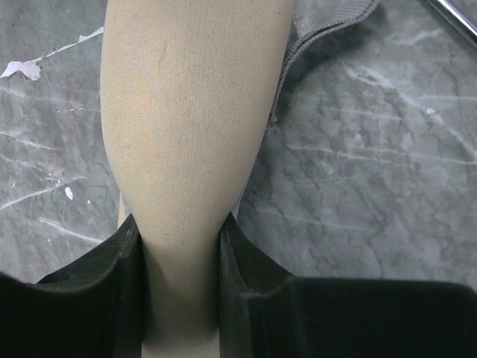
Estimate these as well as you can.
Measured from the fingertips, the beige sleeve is 2.9 inches away.
